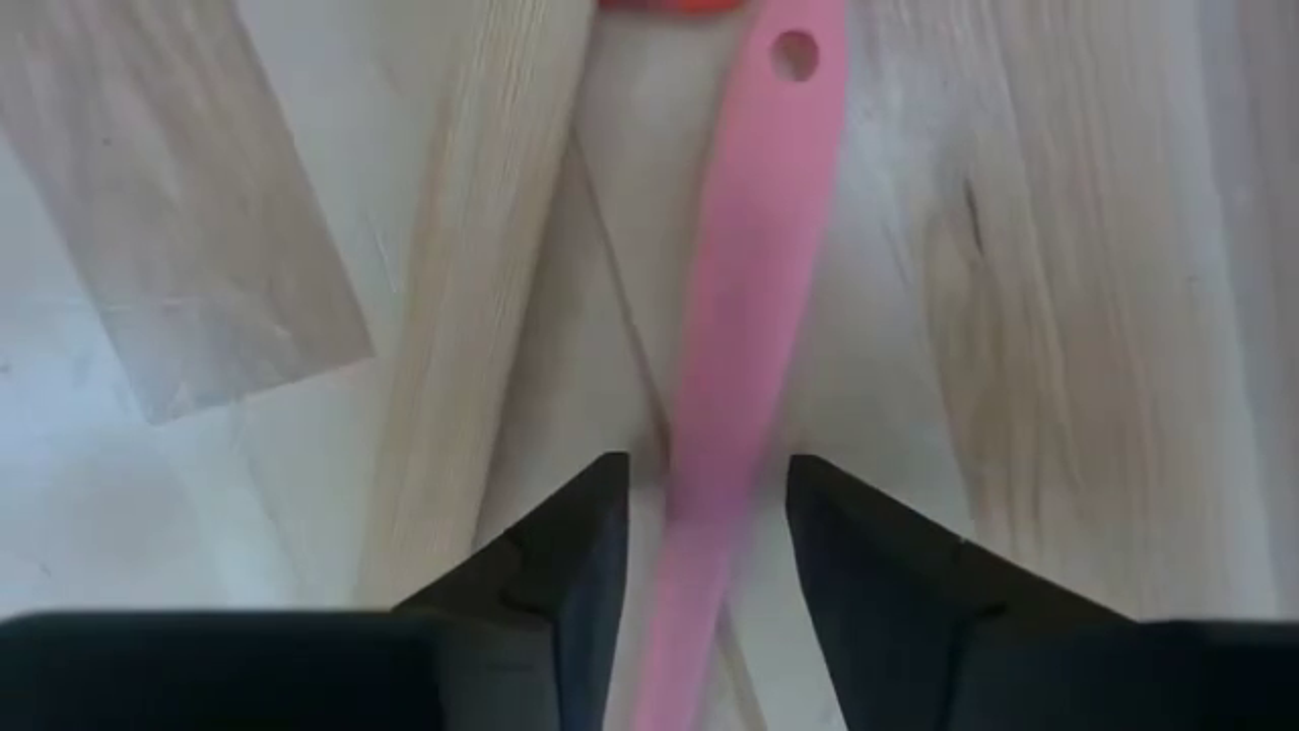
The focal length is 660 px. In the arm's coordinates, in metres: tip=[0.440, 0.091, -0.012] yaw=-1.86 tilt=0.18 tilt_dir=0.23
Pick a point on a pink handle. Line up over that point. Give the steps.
Pink handle: pixel (701, 549)
Going straight down, the gripper lands at: (713, 480)
Error right in the image ≈ -0.002 m
Error up in the image ≈ -0.012 m
Image right, in the arm's axes = (cos(yaw), sin(yaw)) = (cos(-1.86), sin(-1.86)) = (-0.285, -0.958)
Image up, in the arm's axes = (-sin(yaw), cos(yaw)) = (0.958, -0.285)
Move = error right × image right + error up × image up = -0.002 × (-0.285, -0.958) + (-0.012) × (0.958, -0.285) = (-0.011, 0.005) m
Target = tip + move = (0.440, 0.091) + (-0.011, 0.005) = (0.429, 0.096) m
Length of the move = √((-0.011)² + 0.005²) = 0.012 m
Lined up before moving (within 0.02 m)? 0.012 < 0.02, so yes
